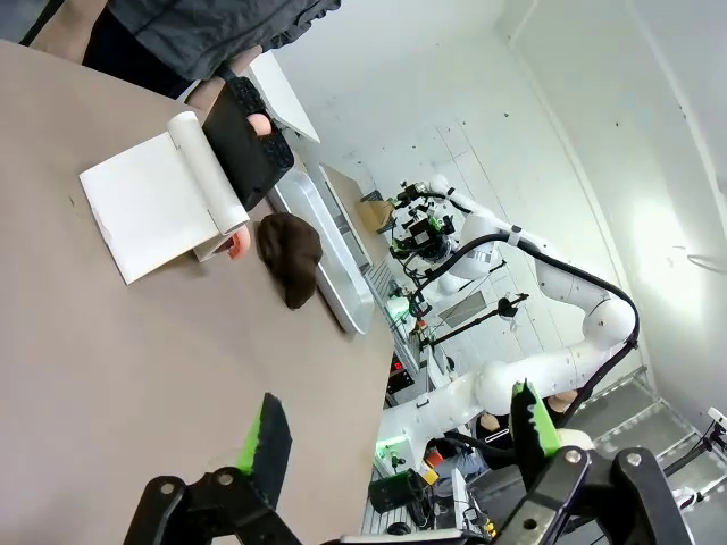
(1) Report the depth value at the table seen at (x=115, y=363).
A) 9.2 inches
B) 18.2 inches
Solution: A) 9.2 inches
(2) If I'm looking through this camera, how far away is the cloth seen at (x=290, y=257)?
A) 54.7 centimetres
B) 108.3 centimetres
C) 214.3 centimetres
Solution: A) 54.7 centimetres
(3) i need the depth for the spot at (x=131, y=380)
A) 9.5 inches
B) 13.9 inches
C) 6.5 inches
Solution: A) 9.5 inches
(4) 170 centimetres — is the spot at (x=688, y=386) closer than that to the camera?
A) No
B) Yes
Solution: A) No
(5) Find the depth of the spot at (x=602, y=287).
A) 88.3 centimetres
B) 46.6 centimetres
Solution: A) 88.3 centimetres
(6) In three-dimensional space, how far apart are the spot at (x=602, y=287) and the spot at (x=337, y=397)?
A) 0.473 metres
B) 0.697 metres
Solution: B) 0.697 metres
